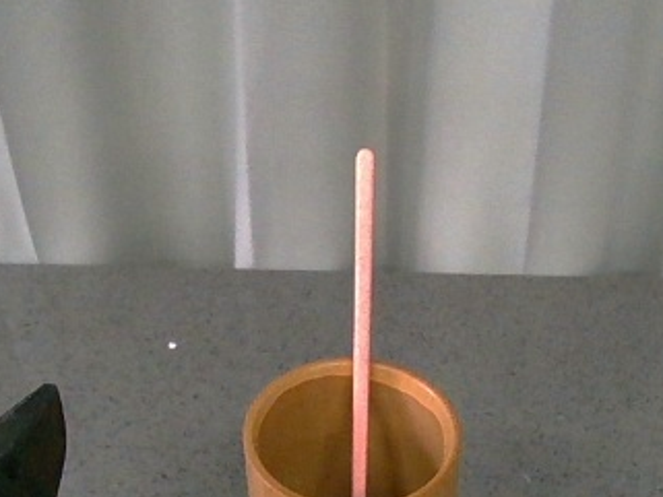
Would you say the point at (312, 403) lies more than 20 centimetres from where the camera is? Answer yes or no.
yes

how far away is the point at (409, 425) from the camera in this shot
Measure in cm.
34.7 centimetres

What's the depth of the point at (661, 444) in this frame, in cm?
49.2 centimetres

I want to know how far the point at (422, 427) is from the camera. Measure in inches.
13.4 inches

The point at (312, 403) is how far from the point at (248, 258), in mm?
317 millimetres

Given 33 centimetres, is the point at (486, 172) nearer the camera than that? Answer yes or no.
no

